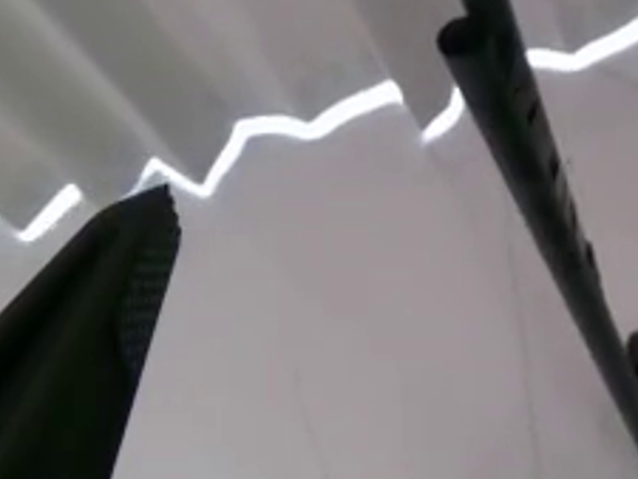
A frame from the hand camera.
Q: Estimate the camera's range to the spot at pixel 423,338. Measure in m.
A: Estimated at 1.187 meters.
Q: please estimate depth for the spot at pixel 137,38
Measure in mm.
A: Estimated at 1298 millimeters.
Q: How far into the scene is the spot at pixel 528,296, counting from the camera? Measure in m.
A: The camera is 1.155 meters from the spot at pixel 528,296.
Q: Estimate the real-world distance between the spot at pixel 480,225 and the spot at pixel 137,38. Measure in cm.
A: Estimated: 53.1 centimeters.
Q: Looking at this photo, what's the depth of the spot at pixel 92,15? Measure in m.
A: 1.246 meters or so.
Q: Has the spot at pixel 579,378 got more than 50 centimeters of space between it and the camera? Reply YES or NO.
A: YES.
